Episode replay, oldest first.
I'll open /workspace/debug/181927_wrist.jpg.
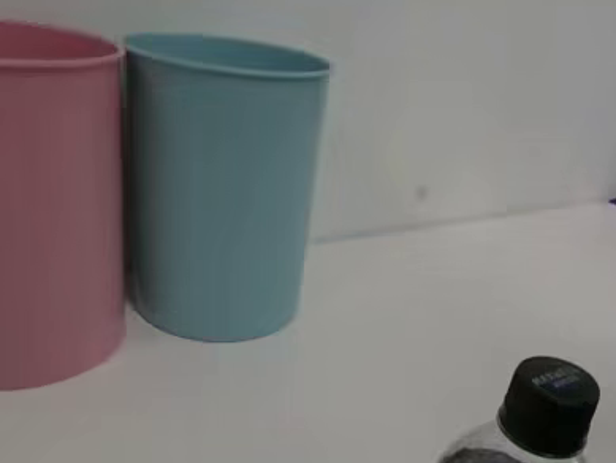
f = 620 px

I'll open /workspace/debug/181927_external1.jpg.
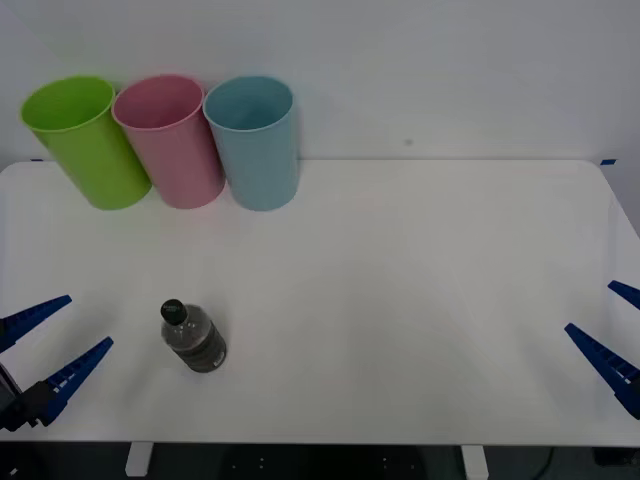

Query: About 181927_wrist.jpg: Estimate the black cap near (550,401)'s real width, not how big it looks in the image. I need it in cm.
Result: 2.9 cm
